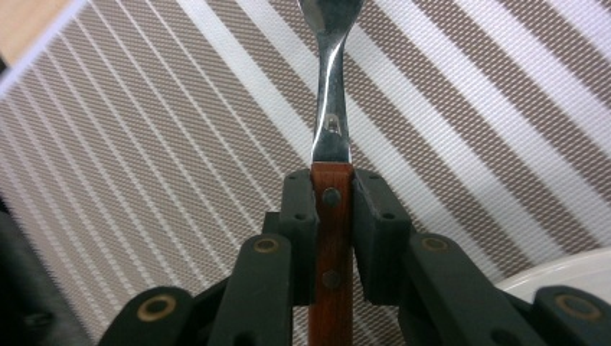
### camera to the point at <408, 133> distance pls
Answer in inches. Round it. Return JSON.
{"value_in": 5}

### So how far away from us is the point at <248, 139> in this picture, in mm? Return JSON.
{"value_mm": 155}

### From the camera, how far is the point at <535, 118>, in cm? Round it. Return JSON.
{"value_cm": 13}

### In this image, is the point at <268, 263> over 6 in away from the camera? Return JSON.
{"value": false}

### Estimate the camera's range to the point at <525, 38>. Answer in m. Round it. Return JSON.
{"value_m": 0.13}

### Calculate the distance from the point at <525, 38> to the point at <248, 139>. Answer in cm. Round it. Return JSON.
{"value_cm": 13}

